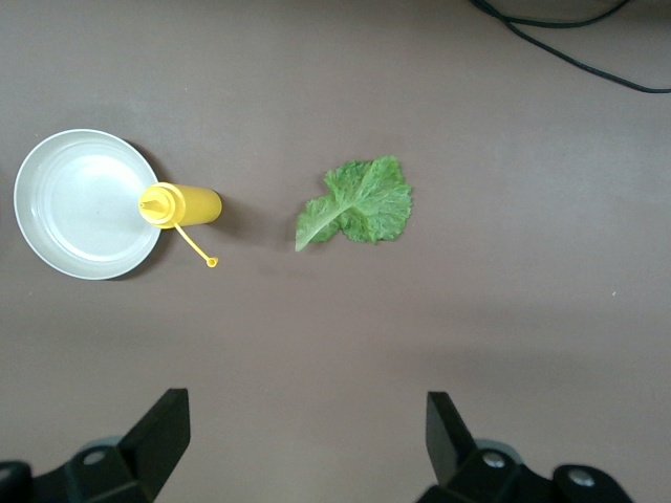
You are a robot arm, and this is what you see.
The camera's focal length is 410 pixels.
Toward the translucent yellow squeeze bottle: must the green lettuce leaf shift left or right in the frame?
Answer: Left.
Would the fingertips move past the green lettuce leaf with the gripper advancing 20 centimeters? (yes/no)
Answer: No.
